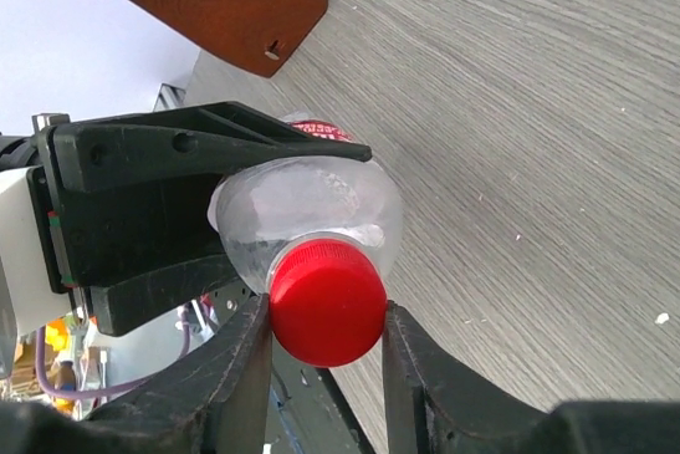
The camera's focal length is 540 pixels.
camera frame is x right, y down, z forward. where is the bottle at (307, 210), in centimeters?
-1.2, -1.5, 20.0

